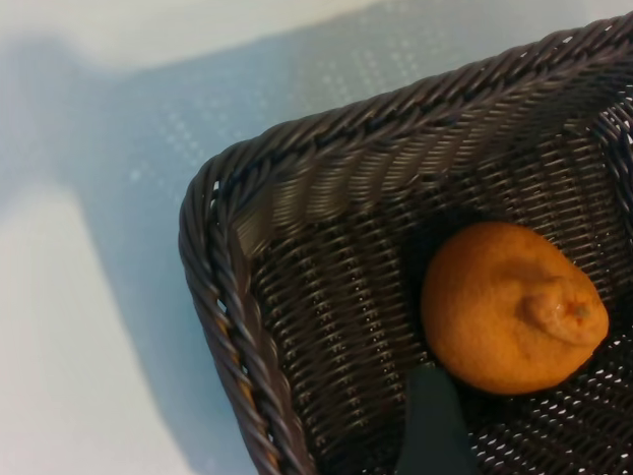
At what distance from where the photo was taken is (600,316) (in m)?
0.299

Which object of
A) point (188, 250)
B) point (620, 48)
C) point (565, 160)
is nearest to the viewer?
point (188, 250)

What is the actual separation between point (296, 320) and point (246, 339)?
122 millimetres

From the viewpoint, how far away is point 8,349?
0.950ft

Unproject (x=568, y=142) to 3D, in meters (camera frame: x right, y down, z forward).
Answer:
(0.185, -0.069, 0.386)

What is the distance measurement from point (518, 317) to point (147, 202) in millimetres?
226

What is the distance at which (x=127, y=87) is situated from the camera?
0.316m

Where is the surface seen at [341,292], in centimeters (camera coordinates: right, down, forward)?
(1.6, 3.5, 33.7)

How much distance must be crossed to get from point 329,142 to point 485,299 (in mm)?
143

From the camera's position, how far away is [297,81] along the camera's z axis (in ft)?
1.158

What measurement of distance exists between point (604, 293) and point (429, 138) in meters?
0.226

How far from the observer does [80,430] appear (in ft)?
0.984

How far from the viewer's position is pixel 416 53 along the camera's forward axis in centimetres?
38.3

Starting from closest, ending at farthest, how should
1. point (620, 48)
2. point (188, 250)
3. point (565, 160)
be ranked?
point (188, 250), point (620, 48), point (565, 160)

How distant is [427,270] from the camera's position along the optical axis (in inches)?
13.68

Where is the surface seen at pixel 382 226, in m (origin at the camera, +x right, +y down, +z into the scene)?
(0.044, -0.007, 0.349)

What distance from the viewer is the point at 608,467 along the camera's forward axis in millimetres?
321

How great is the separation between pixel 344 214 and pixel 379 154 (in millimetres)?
78

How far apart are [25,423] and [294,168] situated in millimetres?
206

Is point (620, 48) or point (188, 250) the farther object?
point (620, 48)

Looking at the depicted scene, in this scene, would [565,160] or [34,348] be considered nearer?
[34,348]

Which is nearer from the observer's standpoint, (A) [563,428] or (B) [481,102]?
(B) [481,102]

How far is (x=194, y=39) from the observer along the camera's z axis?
331 millimetres
